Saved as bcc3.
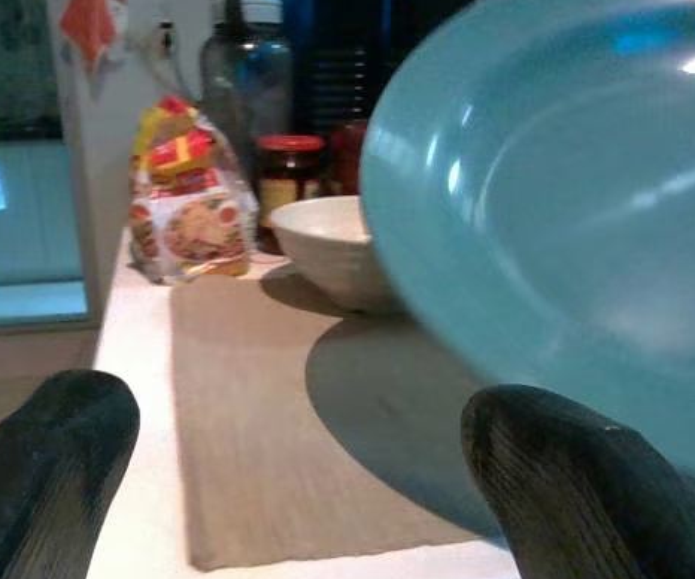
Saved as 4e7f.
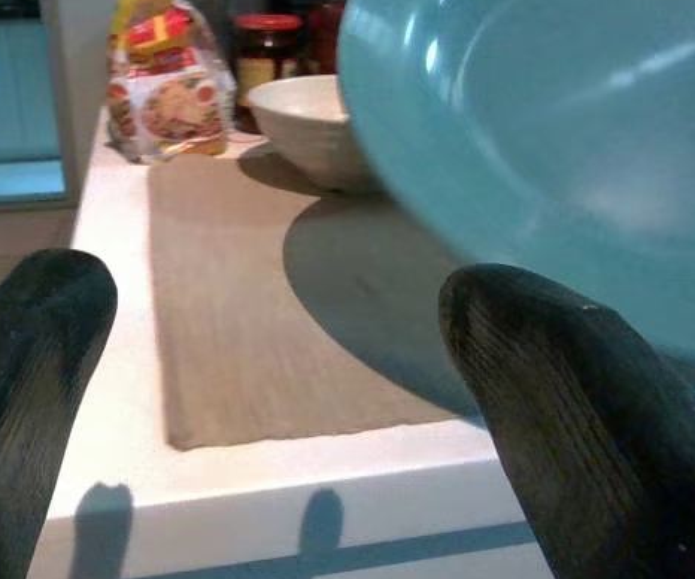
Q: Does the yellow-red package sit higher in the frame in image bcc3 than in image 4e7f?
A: no
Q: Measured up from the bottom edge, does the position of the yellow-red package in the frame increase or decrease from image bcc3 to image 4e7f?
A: increase
